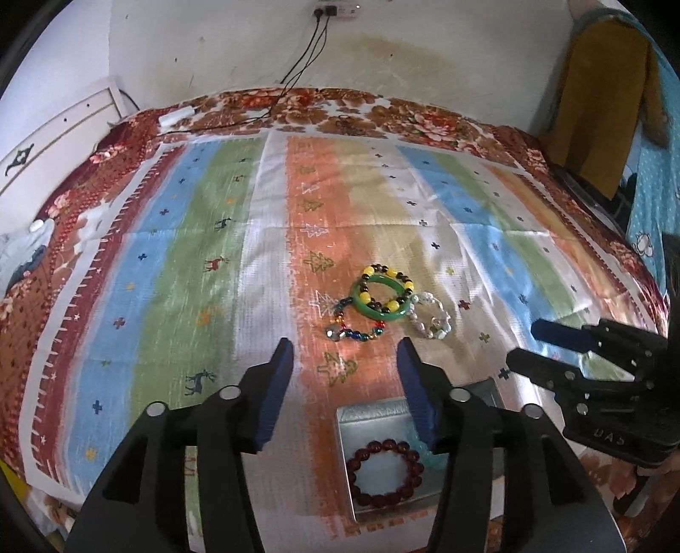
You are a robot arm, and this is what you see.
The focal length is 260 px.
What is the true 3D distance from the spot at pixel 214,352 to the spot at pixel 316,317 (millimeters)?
121 millimeters
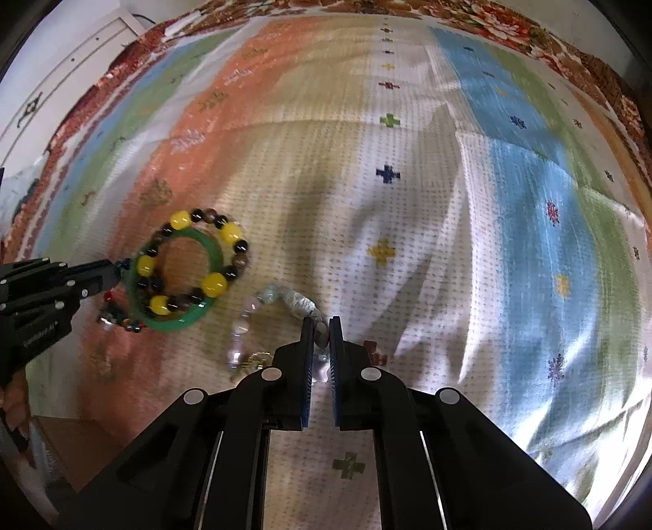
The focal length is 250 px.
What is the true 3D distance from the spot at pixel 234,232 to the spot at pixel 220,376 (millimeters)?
87 millimeters
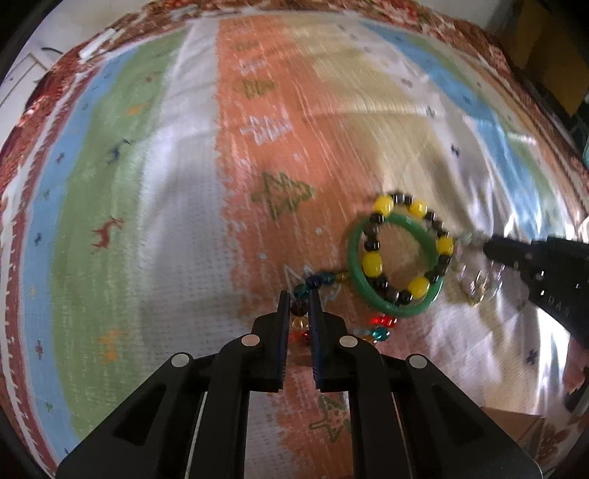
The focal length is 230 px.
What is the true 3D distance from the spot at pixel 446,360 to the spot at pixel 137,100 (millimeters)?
400 millimeters
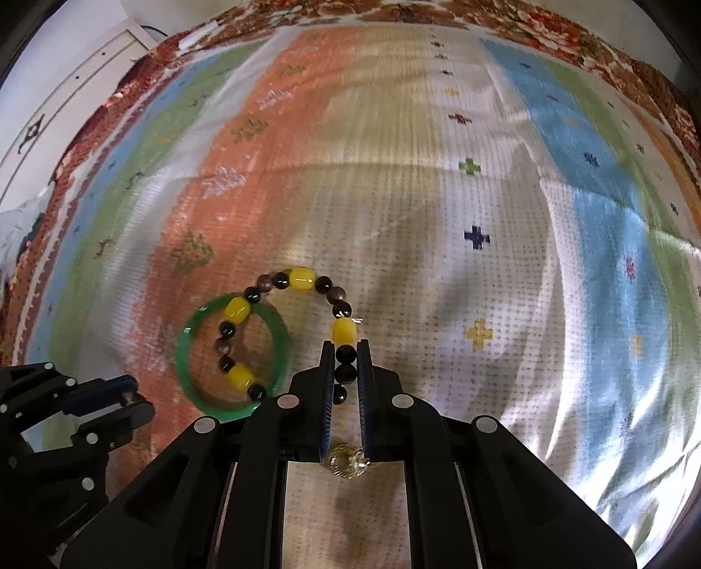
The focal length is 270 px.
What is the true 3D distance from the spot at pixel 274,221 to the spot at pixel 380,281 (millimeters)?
81 millimeters
